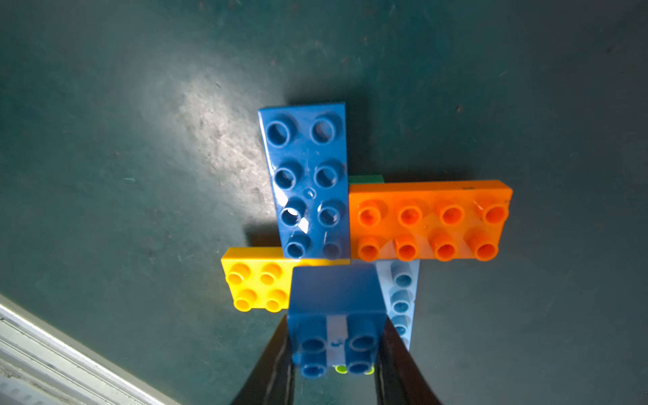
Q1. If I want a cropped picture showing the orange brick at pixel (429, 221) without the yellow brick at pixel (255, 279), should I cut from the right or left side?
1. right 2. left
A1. 2

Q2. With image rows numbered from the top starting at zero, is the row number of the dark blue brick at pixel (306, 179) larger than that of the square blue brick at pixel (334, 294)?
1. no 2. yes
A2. 1

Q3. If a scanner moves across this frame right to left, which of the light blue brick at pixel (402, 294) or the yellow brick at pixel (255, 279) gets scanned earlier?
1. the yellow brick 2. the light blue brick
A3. 2

